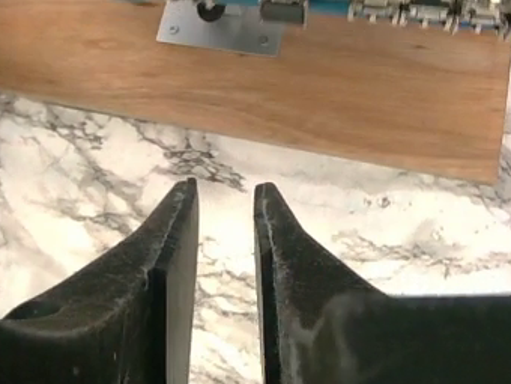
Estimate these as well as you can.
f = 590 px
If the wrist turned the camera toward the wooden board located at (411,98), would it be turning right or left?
right
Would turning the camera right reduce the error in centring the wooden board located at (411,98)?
yes
